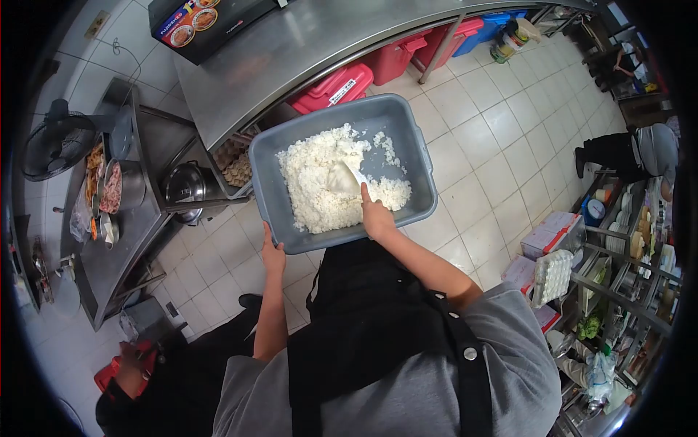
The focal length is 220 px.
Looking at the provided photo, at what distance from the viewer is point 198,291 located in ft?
4.95

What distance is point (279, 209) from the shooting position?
69.3 centimetres

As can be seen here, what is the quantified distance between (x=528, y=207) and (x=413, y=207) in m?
1.31

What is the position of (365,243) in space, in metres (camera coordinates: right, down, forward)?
(0.044, 0.074, 0.596)

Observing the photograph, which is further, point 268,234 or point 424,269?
point 268,234

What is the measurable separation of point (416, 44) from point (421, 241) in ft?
3.76

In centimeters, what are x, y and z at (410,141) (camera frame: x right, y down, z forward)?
(18.6, -22.3, 63.5)

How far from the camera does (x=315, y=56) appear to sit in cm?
47.4

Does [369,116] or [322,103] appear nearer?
[369,116]

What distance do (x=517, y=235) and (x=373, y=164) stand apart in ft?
4.46

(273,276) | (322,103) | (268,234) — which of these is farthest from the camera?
(322,103)

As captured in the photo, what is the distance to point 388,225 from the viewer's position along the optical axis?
1.603 ft

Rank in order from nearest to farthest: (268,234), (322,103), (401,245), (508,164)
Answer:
(401,245)
(268,234)
(322,103)
(508,164)

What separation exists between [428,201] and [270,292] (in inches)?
19.08

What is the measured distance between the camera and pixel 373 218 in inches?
19.44

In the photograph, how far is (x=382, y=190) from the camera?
0.71 meters

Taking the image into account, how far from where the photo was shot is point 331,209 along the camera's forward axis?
0.70 meters

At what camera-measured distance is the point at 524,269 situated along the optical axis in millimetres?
1190

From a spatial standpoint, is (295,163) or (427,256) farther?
(295,163)

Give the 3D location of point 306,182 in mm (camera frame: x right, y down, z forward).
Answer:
(-130, -101, 666)

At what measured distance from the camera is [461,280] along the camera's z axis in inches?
13.80

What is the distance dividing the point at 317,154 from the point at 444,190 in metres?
0.96

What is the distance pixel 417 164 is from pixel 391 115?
17.4 centimetres
